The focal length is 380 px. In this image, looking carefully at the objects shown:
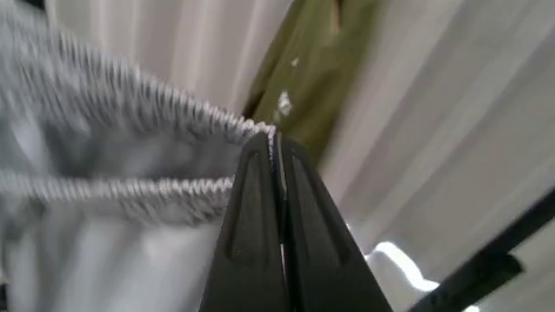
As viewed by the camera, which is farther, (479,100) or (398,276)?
(398,276)

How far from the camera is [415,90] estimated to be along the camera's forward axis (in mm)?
1020

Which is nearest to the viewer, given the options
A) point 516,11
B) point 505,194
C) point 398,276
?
point 516,11

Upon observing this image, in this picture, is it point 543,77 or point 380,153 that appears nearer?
point 543,77

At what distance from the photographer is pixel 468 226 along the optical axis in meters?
1.168

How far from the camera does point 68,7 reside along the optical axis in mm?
1340

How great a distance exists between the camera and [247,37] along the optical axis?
1129 mm

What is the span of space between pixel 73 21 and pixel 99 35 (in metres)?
0.122

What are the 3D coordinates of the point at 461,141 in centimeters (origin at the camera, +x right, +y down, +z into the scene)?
(47.4, -3.7, 104.1)

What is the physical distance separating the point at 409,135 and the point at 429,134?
50 millimetres

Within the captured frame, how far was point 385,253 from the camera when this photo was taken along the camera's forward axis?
1350 mm

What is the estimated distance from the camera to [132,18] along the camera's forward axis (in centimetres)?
123.7

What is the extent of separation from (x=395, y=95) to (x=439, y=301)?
2.143 ft

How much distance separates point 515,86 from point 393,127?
293mm

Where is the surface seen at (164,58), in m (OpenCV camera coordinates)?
(-0.396, -0.341, 1.305)

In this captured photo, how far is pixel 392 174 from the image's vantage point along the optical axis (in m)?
1.177

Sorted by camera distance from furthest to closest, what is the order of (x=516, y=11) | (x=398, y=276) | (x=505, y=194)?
(x=398, y=276), (x=505, y=194), (x=516, y=11)

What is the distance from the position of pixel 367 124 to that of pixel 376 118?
0.034m

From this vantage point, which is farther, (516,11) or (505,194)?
(505,194)

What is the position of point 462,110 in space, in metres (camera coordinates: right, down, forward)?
(0.457, -0.114, 0.997)

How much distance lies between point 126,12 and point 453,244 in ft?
4.196

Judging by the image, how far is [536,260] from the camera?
3.734ft

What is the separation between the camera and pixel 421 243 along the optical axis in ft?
4.143
